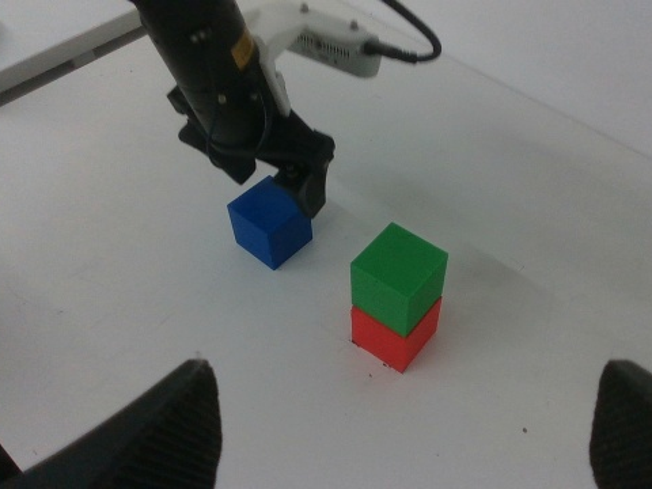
(1) Must the jaws be moved left so they line up with the blue cube at x=272, y=228?
A. Yes
B. No
Solution: A
(2) From the wrist camera view, how far is the green cube at x=398, y=266 from the fingertips?
A. 12 inches
B. 24 inches
C. 6 inches
D. 3 inches
Solution: A
(3) how far in front of the tool tip is the blue cube at x=272, y=228, along the approach
A. 59 inches
B. 15 inches
C. 30 inches
D. 7 inches
Solution: B
